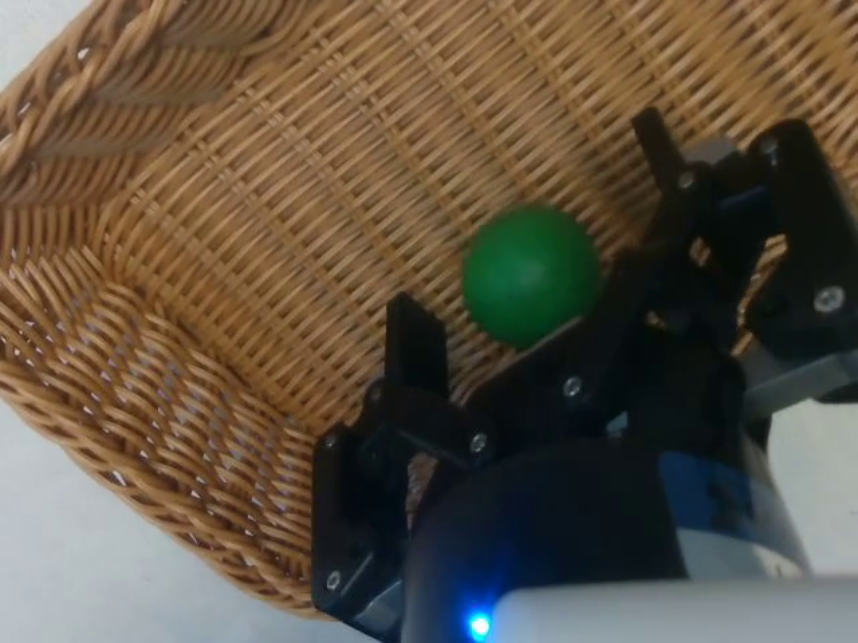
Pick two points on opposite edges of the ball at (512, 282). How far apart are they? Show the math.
Actual size ~ 4.4 cm
Opposite edges: (469, 309), (588, 235)
Size in the image = sqrt((588 - 469)**2 + (309 - 235)**2) = 140 px
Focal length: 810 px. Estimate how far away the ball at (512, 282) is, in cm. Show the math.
Distance = focal length * actual size / size in the image = 810 * 4.4 / 140 = 25.5 cm
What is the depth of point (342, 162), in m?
0.266
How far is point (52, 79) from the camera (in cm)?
20.8
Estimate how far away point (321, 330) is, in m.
0.292
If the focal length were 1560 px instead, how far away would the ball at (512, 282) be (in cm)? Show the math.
Distance = focal length * actual size / size in the image = 1560 * 4.4 / 140 = 49.0 cm
